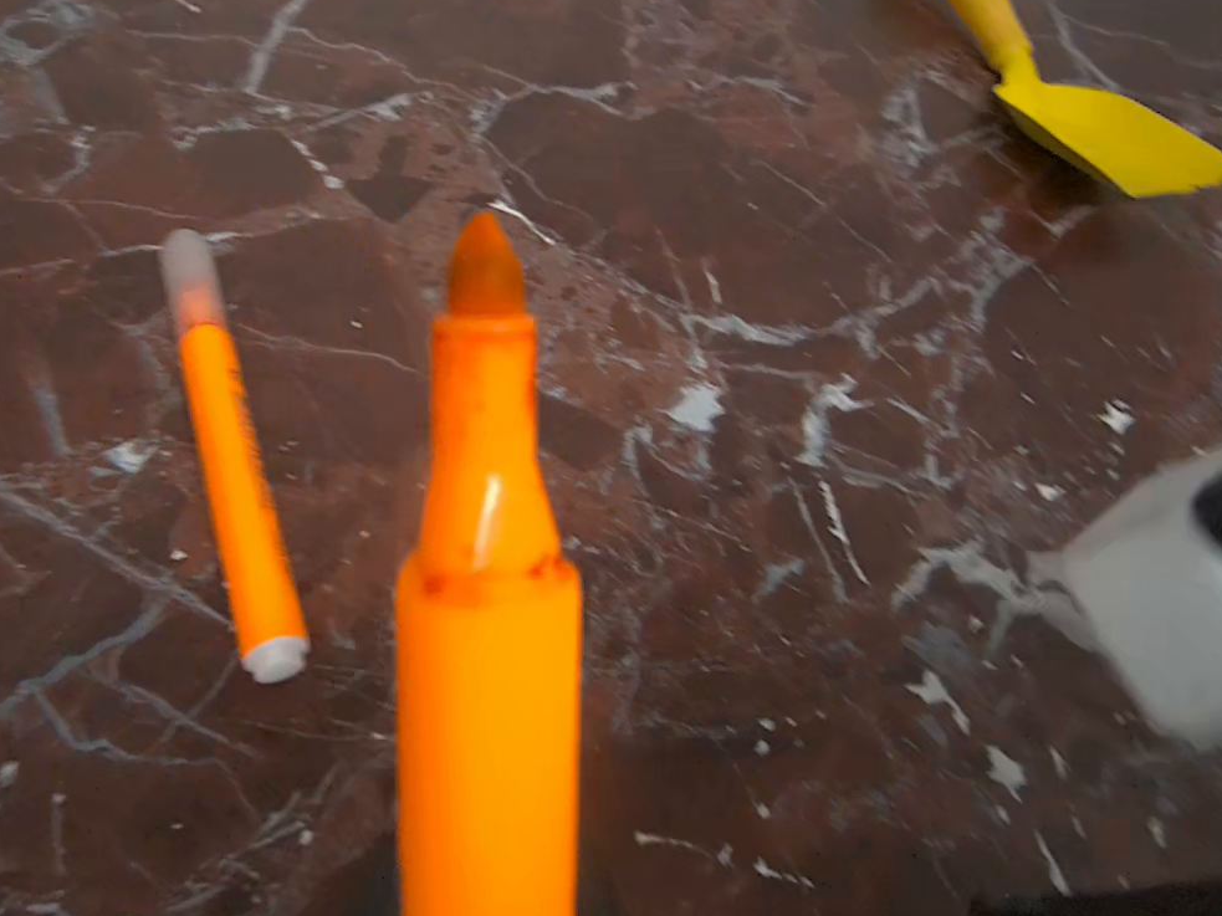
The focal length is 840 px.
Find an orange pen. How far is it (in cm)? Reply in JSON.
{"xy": [489, 594], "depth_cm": 6.2}
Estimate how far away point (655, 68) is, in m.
0.368
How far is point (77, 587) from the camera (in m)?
0.212
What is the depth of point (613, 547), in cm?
24.1
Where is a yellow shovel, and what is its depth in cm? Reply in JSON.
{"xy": [1094, 128], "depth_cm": 37.8}
